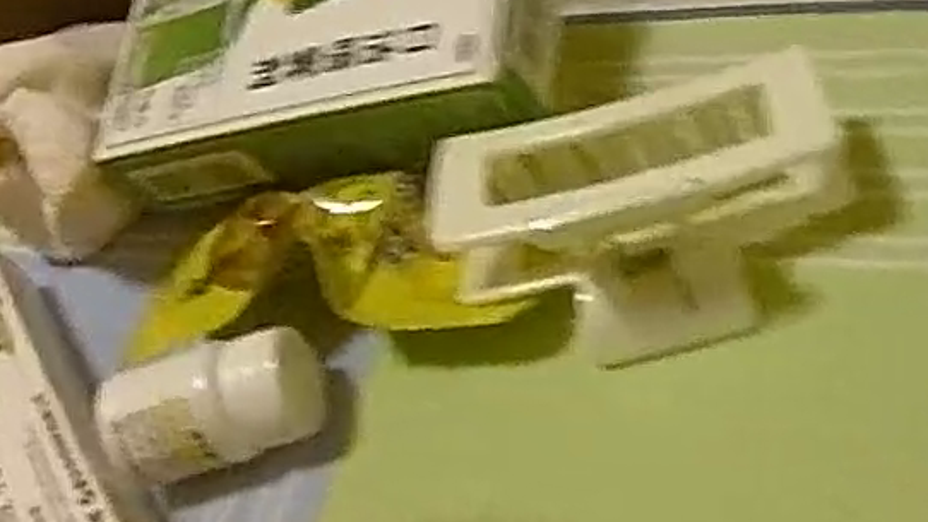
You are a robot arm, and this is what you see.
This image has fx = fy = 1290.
If the gripper drifted off the small white bottle near (221, 403) and ended up over the yellow packet near (365, 231), which way did it drift, left or right?
Answer: right
If some code reports x(the small white bottle near (221, 403)) > x(the yellow packet near (365, 231)) for this photo, which way across the image, left or right, does its x-axis run?
Answer: left
